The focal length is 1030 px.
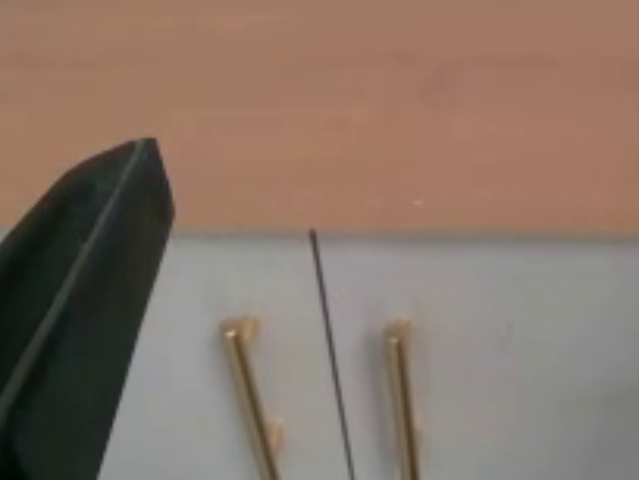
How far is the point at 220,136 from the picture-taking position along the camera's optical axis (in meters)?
0.503

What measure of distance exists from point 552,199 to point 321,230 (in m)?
0.103

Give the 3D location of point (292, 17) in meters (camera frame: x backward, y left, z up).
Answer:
(-0.580, 0.014, 0.125)

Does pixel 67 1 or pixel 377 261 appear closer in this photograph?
pixel 377 261

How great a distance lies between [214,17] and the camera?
0.587 meters

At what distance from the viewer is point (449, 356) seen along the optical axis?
0.537 m

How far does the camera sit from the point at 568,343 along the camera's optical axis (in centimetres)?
51.6

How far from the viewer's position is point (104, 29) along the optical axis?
589 millimetres

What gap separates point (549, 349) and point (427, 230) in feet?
0.382

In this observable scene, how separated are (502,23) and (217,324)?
8.73 inches

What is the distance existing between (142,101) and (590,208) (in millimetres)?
232

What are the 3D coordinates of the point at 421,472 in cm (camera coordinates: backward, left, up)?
(-62.8, -6.2, -14.1)

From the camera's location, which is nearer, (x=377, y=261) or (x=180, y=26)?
(x=377, y=261)

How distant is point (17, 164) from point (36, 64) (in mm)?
85

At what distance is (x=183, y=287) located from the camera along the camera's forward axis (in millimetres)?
518

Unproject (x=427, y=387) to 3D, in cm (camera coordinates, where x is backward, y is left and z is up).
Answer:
(-55.9, -5.9, -8.0)

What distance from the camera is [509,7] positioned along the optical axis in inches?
22.37

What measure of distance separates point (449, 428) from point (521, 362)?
7.6 centimetres

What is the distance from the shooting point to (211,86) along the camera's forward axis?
0.536 metres

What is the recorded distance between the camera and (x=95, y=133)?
514mm
